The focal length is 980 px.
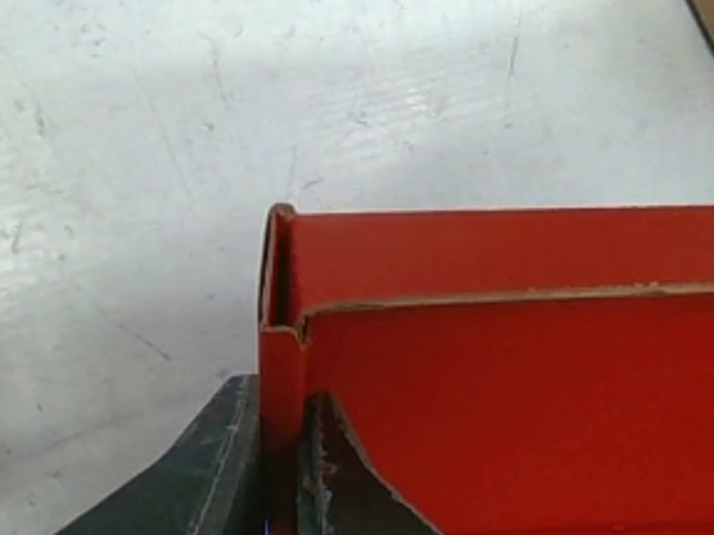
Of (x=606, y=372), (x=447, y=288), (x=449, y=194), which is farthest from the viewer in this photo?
(x=449, y=194)

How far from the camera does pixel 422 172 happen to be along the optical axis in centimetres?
28.9

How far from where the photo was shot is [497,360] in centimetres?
16.0

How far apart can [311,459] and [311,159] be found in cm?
17.1

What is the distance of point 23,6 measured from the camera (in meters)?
0.244

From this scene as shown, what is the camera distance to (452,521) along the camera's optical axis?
182 mm

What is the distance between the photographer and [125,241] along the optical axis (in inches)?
9.84

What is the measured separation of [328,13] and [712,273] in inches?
6.93

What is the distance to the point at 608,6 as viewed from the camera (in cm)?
32.4

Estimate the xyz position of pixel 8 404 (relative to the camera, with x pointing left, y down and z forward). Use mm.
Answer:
(85, 34, 234)

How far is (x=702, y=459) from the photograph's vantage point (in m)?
0.176

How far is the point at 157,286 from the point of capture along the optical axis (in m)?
0.252

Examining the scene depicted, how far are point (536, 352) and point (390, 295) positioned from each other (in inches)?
1.72

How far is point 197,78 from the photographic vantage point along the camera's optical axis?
26.2 centimetres

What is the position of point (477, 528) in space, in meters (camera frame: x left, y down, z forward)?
(-0.023, 0.050, 0.184)

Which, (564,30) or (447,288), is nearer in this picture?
(447,288)

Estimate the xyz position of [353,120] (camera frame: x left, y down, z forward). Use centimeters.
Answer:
(0.1, -4.2, 28.1)

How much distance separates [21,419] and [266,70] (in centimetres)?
11.4

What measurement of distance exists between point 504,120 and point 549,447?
15.1cm

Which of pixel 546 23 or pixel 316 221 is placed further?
pixel 546 23

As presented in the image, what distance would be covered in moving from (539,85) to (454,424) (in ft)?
0.553

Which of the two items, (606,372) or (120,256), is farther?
(120,256)

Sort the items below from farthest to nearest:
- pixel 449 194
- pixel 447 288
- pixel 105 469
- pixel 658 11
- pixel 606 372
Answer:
pixel 658 11, pixel 449 194, pixel 105 469, pixel 606 372, pixel 447 288
